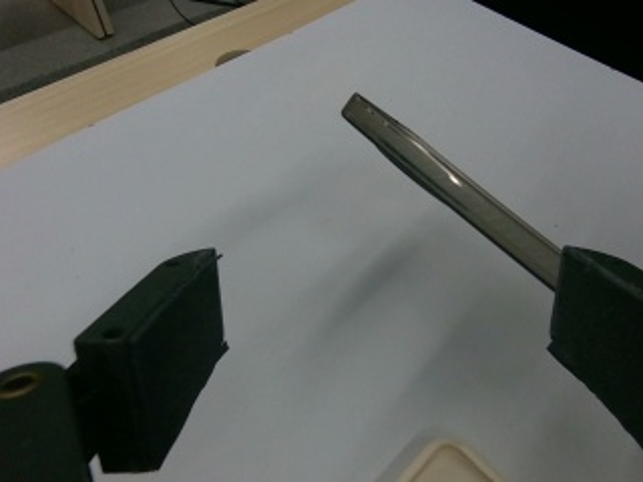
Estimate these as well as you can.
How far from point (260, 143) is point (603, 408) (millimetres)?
281 millimetres
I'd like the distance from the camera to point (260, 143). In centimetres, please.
33.4 centimetres
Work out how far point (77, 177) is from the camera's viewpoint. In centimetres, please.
30.8 centimetres
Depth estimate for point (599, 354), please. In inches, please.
3.1 inches
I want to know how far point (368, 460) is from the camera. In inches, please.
8.3 inches
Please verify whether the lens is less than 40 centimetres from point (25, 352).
yes
